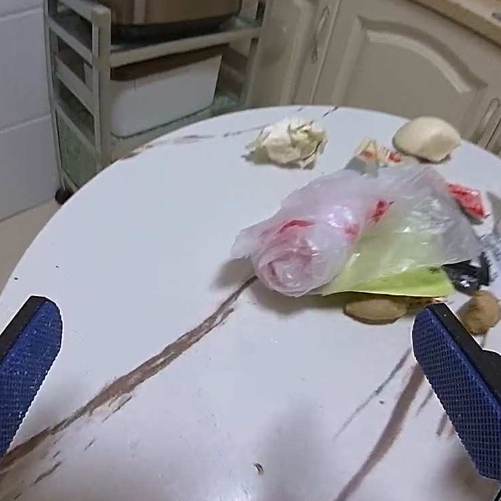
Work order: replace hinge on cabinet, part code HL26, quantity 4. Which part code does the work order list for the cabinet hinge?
HL26
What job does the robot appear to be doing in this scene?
It seems to be clearing litter and other small items off a table.
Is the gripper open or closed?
Open
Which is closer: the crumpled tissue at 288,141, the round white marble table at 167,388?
round white marble table
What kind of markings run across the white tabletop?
Brown, marble-like veins run across it.
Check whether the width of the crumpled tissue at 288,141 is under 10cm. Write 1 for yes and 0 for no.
1
